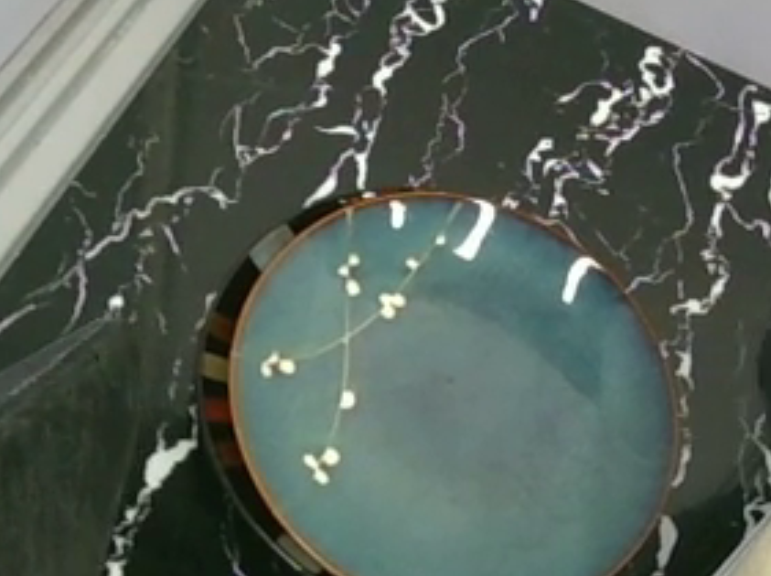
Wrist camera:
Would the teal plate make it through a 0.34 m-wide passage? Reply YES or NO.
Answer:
YES
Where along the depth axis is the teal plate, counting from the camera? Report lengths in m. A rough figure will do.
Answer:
0.51 m
